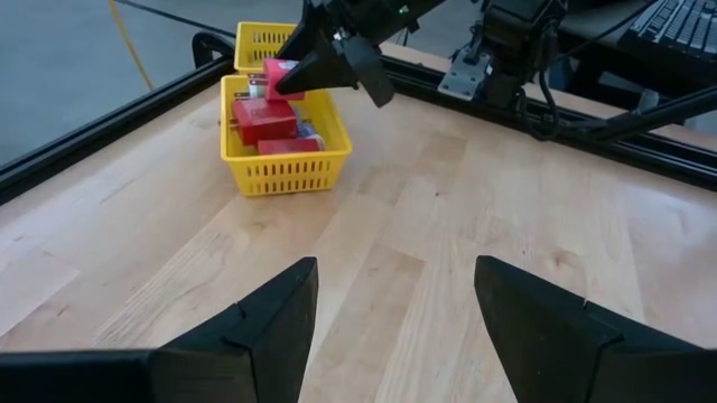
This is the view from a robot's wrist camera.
Q1. what's the side-to-side gap from the fingers to the yellow bin near 287,172
A1. 7.7 cm to the left.

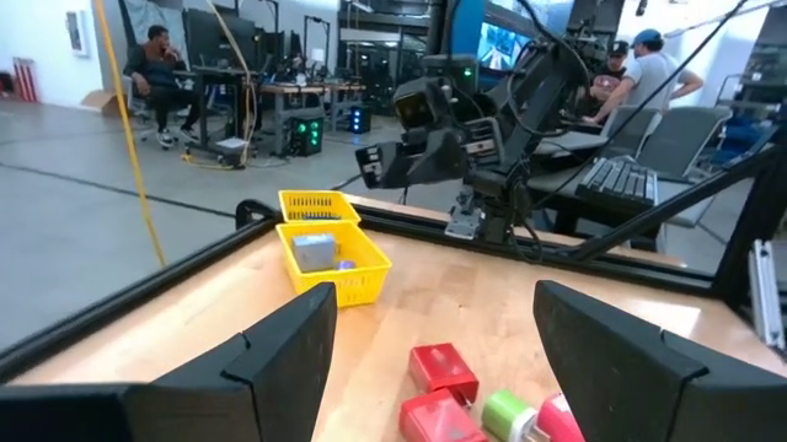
Q2. what's the side-to-side gap from the fingers to the red charger near 556,422
A2. 11.6 cm to the right.

